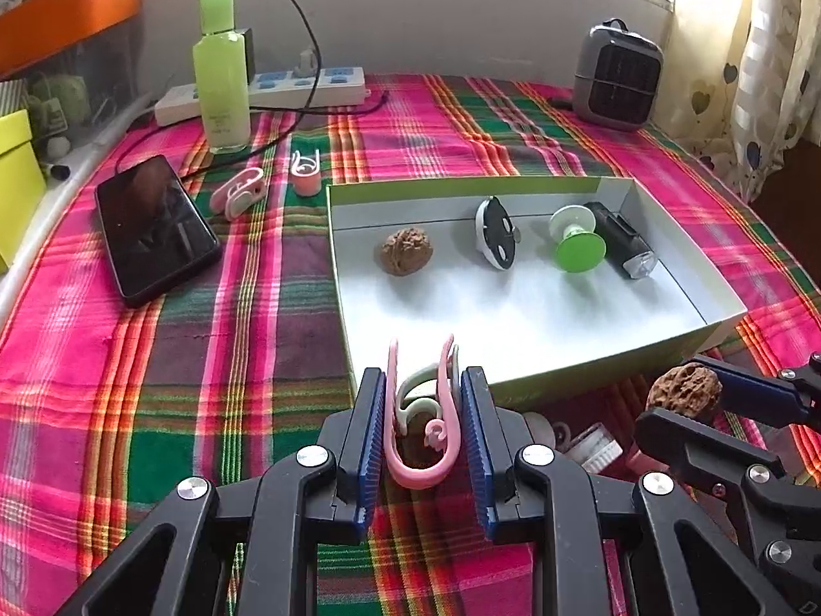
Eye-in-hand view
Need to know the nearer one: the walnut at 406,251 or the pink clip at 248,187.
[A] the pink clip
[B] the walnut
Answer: [B]
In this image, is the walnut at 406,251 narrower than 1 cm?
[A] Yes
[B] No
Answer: [B]
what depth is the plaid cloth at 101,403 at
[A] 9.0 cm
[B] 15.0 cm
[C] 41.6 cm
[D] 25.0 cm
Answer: [B]
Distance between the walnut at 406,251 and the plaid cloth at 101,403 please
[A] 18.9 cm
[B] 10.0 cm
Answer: [A]
